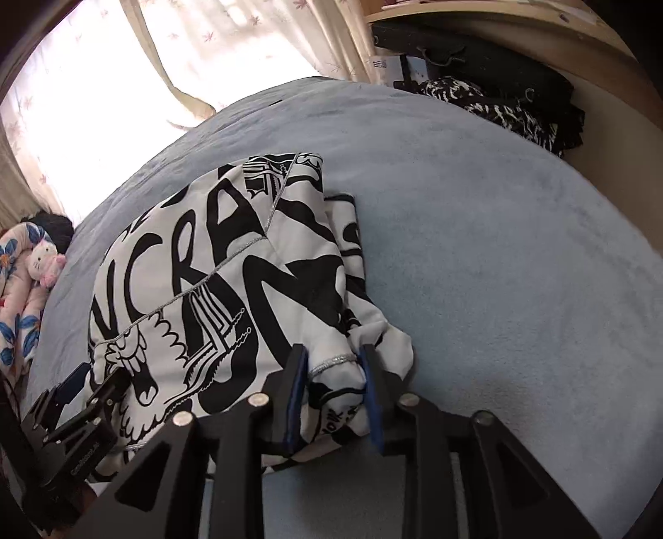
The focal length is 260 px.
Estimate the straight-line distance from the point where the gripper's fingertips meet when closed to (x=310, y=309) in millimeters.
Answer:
28

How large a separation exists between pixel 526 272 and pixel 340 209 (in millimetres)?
163

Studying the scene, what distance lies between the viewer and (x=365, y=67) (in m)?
0.88

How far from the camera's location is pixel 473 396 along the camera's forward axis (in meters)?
0.11

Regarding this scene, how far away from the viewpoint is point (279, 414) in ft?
0.23

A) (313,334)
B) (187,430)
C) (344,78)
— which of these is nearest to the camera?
(187,430)

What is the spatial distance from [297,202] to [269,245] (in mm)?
41

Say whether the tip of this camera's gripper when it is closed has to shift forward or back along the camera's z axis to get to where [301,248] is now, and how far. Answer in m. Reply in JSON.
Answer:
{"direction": "forward", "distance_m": 0.038}

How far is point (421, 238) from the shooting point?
192 mm

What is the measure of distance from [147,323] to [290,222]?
13.8cm

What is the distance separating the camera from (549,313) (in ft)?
0.40

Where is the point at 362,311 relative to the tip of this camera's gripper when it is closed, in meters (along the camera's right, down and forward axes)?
(0.015, -0.021, 0.013)

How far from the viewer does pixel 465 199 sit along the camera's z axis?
0.21 metres

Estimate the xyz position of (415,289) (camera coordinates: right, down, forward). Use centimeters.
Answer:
(5.6, 0.4, 16.7)

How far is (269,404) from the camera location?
2.90 inches

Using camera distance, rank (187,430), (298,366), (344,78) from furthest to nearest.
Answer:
(344,78) → (298,366) → (187,430)

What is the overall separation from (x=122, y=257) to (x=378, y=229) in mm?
254

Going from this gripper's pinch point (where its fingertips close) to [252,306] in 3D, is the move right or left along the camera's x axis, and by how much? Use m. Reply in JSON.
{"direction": "left", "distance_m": 0.053}

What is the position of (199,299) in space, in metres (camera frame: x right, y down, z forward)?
(-0.098, 0.011, 0.167)

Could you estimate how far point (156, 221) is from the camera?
20.6 cm

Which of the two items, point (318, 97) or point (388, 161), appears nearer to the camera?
point (388, 161)

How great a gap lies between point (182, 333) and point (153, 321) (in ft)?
0.11

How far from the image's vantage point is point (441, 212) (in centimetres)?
20.4

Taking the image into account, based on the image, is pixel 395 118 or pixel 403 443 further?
pixel 395 118

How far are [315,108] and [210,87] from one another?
0.74 metres

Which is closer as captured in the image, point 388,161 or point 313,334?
point 313,334

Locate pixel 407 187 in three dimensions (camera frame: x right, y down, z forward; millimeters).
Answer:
(75, -98, 236)
